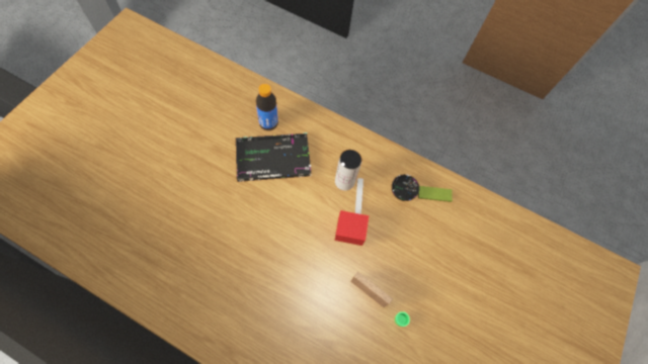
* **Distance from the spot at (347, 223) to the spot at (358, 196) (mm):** 107
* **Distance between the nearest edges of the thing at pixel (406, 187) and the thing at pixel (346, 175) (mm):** 92
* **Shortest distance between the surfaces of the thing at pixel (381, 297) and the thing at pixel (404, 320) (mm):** 30
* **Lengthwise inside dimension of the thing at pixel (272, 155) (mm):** 184
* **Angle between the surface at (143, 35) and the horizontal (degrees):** 0
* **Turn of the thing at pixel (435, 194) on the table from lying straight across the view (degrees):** 5
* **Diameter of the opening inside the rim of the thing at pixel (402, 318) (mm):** 25
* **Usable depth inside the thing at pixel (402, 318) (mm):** 19
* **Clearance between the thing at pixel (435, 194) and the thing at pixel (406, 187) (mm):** 8
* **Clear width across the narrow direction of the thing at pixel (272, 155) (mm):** 115
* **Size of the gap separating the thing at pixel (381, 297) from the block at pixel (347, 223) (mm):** 79
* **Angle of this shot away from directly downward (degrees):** 25
